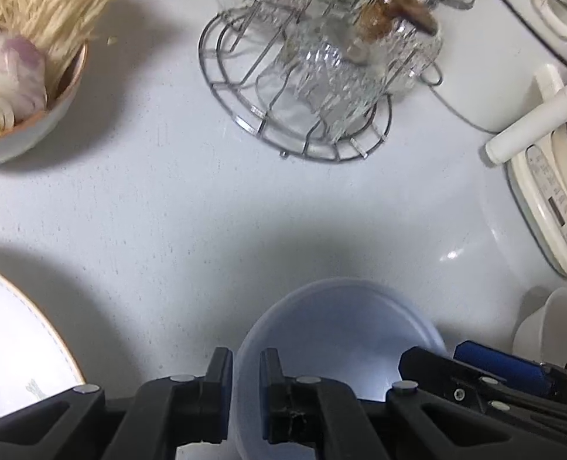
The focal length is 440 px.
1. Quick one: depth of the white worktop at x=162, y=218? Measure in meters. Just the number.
0.255
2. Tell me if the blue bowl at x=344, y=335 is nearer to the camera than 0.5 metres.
yes
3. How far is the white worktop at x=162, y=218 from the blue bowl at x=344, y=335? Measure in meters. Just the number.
0.126
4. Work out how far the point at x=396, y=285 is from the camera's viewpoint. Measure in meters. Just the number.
0.306
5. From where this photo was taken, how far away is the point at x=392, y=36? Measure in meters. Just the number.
0.238
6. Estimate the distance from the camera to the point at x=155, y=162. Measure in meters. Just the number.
0.266
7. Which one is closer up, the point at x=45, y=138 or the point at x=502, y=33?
point at x=45, y=138
